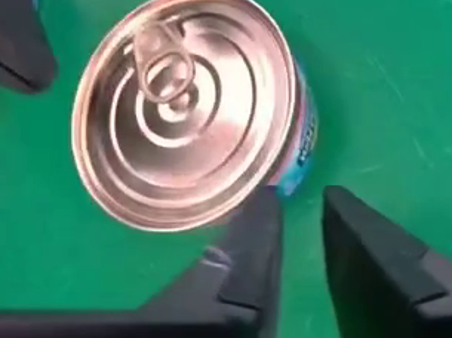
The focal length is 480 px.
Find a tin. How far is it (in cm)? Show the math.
Pixel: (188, 108)
Edges: (81, 173), (287, 46)
Size in the image = sqrt((287 - 81)^2 + (173 - 46)^2) = 242 px
Physical size ≈ 8.3 cm
Distance = focal length * physical size / size in the image = 480 * 8.3 / 242 = 16.5 cm
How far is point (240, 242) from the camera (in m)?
0.077
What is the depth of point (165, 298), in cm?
6.1
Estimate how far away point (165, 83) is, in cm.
16.4
